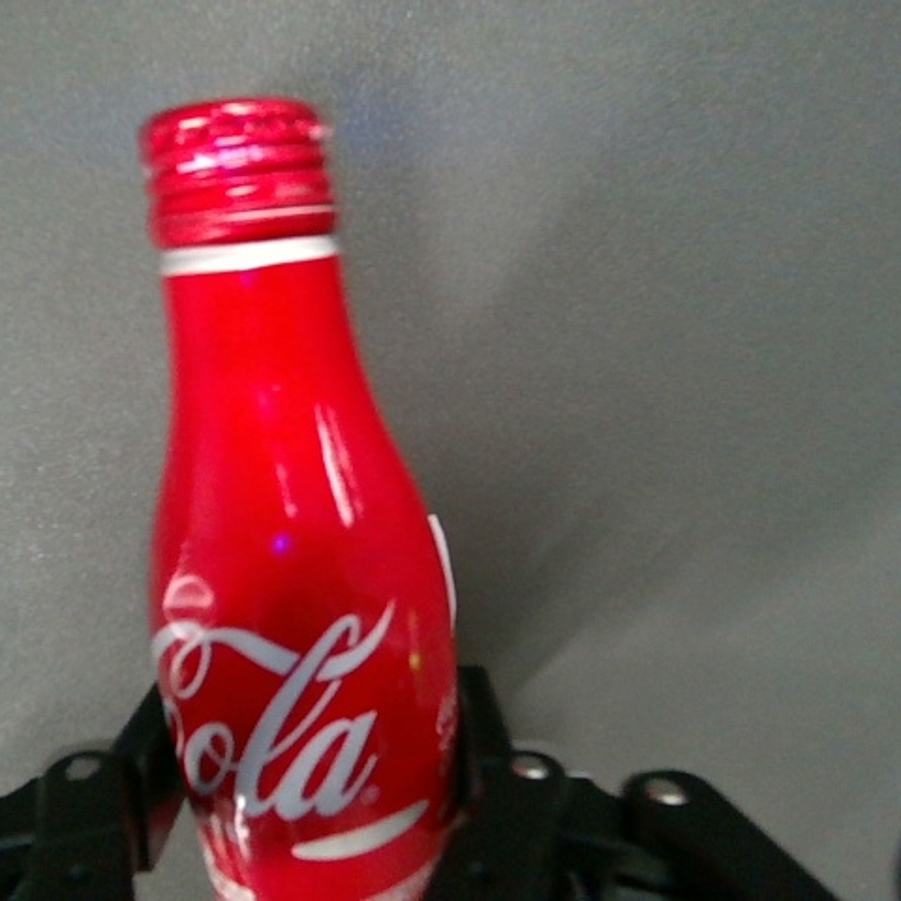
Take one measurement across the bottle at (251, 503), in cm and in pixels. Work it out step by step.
Actual size ≈ 4.2 cm
Edge pixels: (159, 509), (416, 493)
Apparent size = √((416 − 159)² + (509 − 493)²) = 257 px
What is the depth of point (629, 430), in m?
0.15
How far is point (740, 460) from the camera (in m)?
0.15
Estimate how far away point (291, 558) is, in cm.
10.8
